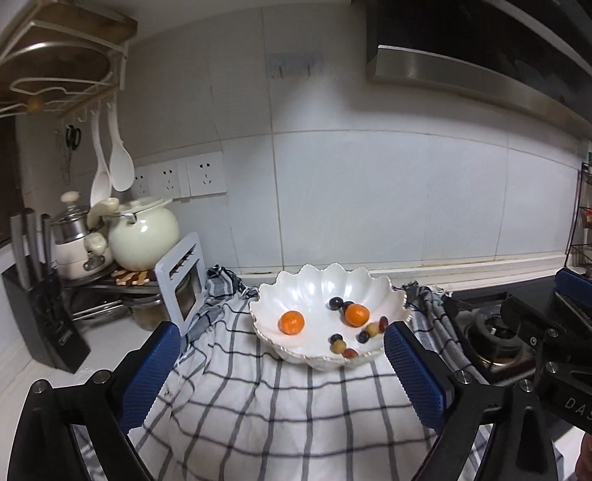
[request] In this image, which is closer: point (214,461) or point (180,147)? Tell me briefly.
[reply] Should be point (214,461).
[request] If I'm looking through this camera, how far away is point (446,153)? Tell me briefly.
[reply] It's roughly 0.48 m from the lens.
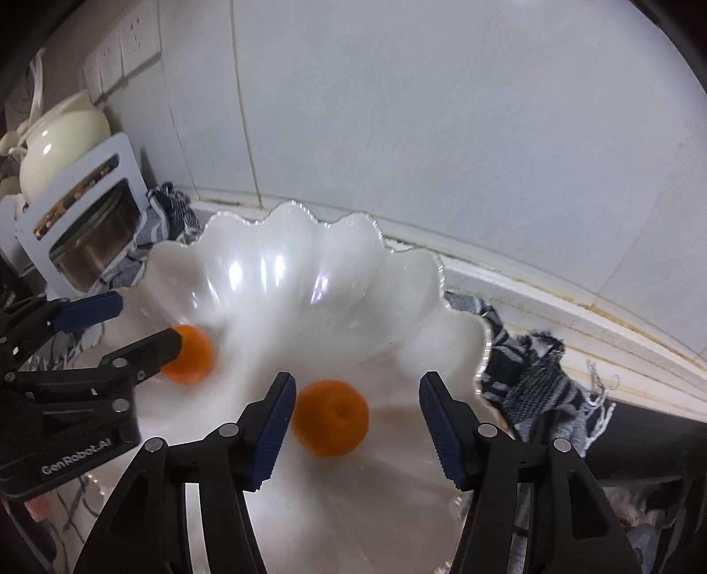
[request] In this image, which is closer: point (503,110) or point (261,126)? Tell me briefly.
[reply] Should be point (503,110).
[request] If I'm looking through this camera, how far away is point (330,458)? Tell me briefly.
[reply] It's roughly 0.15 m from the lens.
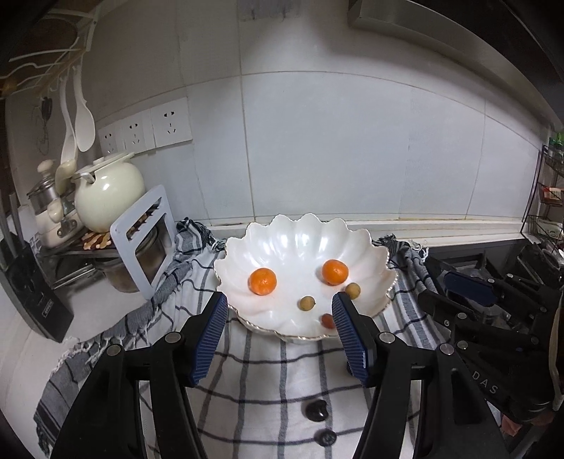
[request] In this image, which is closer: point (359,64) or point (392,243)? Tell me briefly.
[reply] Should be point (359,64).
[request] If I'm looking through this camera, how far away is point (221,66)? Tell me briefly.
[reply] It's roughly 0.29 m from the lens.
